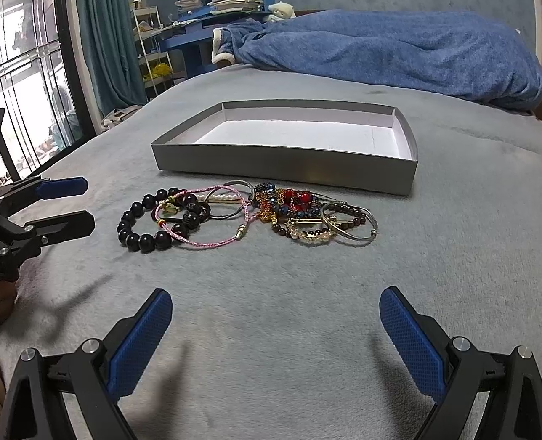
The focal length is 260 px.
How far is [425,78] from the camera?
0.685 m

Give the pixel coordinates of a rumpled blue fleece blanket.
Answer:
(393,52)

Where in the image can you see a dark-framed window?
(2, 70)

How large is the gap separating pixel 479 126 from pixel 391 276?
19.39 inches

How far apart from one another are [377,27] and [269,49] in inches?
18.95

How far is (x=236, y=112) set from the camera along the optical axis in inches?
16.40

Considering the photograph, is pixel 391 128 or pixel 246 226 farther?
pixel 391 128

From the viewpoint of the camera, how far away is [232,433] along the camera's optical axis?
8.8 cm

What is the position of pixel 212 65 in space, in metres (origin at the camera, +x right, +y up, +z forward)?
(-0.459, 1.208, 1.734)

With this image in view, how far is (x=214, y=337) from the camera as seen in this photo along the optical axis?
13.2cm

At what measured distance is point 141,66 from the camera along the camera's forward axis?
1.760 meters

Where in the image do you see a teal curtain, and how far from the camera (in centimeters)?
(104, 28), 126.8 centimeters

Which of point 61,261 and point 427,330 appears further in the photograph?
point 61,261

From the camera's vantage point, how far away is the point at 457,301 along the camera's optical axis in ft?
0.415

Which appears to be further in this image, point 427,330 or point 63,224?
point 63,224

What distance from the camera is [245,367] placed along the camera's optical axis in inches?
4.58

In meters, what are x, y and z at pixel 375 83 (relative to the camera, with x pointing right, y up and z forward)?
(0.376, 0.493, 0.789)

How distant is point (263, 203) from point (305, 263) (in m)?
0.071

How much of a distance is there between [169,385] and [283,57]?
43.31 inches

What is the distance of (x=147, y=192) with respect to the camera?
270mm
